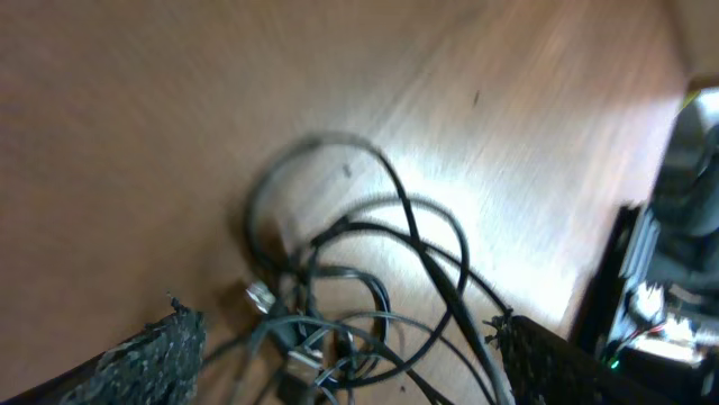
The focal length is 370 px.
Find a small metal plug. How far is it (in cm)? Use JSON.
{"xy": [261, 295], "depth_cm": 18.6}
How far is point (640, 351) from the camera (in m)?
0.337
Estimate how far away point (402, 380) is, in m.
0.241
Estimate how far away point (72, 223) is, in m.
0.143
